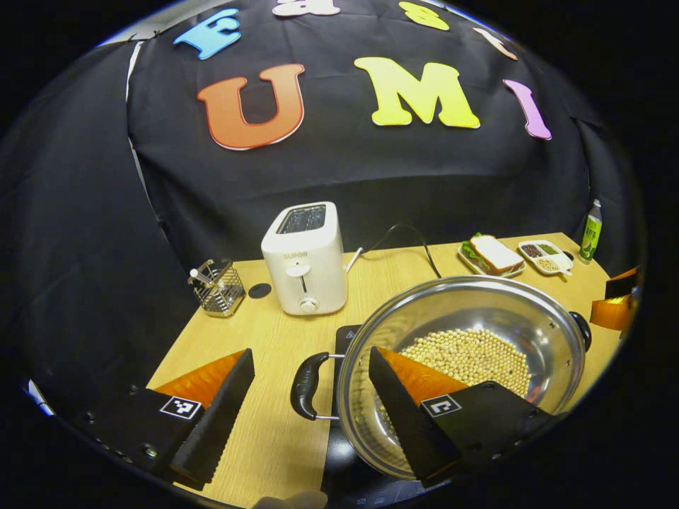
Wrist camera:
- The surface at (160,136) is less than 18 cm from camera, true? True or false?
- false
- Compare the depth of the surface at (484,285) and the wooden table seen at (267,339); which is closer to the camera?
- the surface at (484,285)
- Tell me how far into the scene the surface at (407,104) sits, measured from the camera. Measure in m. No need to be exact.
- 0.46 m
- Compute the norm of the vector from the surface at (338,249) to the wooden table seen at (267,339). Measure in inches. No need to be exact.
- 8 in
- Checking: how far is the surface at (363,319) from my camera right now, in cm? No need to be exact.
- 35 cm
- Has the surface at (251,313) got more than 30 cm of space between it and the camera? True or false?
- true
